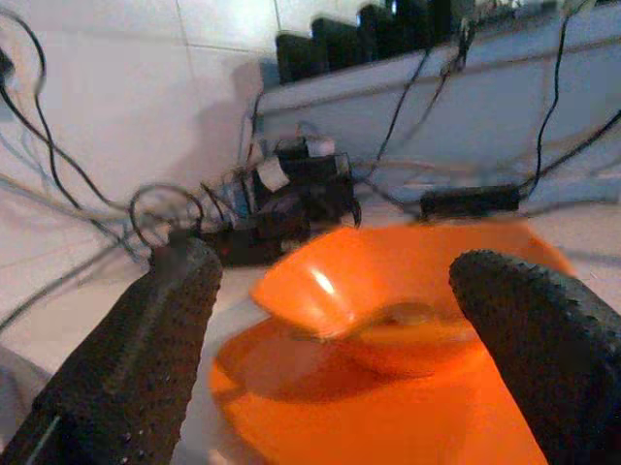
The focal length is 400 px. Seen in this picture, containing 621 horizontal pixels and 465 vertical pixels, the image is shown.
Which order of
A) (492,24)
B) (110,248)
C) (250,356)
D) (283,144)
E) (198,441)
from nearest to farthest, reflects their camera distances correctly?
(198,441)
(250,356)
(492,24)
(110,248)
(283,144)

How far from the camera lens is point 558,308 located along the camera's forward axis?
0.07 meters

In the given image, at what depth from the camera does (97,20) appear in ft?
1.83

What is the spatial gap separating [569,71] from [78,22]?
2.123ft

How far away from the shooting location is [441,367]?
0.731 ft

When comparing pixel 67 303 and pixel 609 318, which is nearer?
pixel 609 318

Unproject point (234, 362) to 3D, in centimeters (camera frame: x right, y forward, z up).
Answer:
(-5.2, 27.0, -9.1)

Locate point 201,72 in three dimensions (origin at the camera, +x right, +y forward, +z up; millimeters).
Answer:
(-194, 700, 282)

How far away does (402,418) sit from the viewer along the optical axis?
0.21m

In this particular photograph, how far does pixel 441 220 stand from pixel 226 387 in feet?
1.33

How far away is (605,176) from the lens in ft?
1.64

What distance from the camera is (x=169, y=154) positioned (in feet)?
2.13

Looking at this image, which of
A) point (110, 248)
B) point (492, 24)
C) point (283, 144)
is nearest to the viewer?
point (492, 24)

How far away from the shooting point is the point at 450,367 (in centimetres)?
22.6

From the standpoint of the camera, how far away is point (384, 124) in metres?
0.64

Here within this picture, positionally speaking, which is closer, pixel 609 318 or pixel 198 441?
pixel 609 318

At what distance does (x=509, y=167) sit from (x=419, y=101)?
165 mm

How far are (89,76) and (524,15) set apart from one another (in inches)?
22.40

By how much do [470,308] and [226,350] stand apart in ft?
0.73

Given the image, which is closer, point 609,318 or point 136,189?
point 609,318

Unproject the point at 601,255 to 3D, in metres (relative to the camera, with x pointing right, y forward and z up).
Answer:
(0.278, 0.373, -0.024)

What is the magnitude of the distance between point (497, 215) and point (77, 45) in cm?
61.7

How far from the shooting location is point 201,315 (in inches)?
3.51
